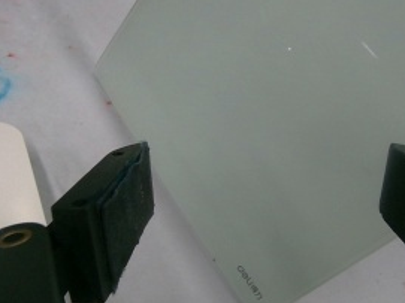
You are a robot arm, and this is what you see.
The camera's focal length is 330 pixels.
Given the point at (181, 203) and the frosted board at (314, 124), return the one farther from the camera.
The point at (181, 203)
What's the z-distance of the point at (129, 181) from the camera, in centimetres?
Roughly 8.3 centimetres
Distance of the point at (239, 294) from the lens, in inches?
Roughly 7.6 inches
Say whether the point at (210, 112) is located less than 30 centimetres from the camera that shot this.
Yes
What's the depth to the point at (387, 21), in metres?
Roughly 0.137 metres
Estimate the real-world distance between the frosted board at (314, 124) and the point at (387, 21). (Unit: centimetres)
Roughly 5.7 centimetres
